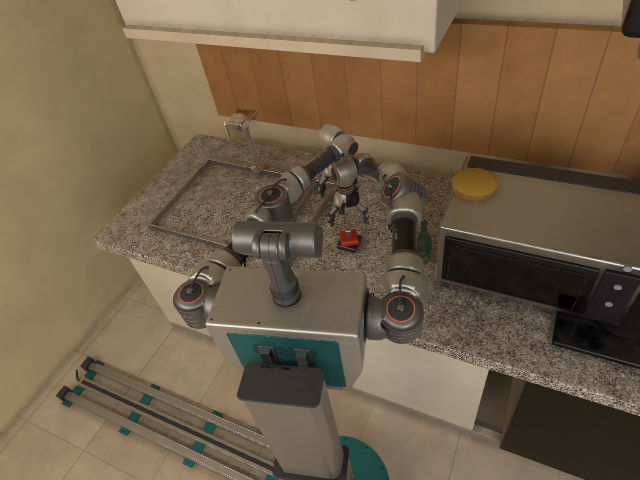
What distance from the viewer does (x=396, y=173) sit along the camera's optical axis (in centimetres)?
131.2

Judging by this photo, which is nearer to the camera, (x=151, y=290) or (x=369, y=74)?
(x=369, y=74)

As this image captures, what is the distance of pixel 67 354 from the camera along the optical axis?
2943 millimetres

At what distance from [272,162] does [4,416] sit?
206.5 cm

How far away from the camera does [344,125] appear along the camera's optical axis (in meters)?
2.552

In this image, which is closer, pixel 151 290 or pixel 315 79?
pixel 315 79

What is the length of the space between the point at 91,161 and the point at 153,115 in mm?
571

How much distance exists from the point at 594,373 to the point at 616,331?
0.575 feet

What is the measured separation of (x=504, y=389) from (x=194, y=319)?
1.889 metres

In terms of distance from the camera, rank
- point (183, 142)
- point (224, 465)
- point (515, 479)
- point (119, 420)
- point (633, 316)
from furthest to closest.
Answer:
point (183, 142) → point (119, 420) → point (224, 465) → point (515, 479) → point (633, 316)

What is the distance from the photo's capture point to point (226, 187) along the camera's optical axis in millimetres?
2456

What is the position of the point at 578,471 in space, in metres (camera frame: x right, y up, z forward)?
(1.121, -1.004, 2.045)

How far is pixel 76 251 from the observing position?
2.834 meters

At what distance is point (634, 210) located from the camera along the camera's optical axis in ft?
5.127

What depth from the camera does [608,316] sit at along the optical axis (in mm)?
1577

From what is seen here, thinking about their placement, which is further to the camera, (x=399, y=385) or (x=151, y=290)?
(x=151, y=290)

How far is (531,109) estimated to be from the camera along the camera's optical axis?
206.0 centimetres

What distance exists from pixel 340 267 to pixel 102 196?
1.752 m

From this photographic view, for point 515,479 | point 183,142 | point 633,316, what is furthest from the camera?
point 183,142

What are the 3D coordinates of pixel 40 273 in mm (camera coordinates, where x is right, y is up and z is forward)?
(-1569, -188, 2646)

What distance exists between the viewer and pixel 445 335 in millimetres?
1707

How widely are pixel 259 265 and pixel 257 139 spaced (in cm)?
122.8

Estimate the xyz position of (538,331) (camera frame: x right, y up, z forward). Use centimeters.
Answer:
(77.4, -32.4, 167.0)
